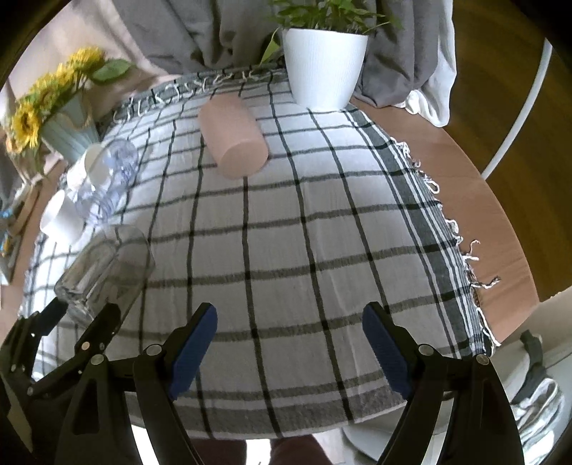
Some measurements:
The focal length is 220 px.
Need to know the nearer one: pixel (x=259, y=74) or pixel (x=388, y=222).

pixel (x=388, y=222)

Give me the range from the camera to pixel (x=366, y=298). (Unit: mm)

182 millimetres

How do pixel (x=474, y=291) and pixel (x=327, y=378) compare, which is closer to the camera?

pixel (x=327, y=378)

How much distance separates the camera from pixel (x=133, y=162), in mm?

247 millimetres

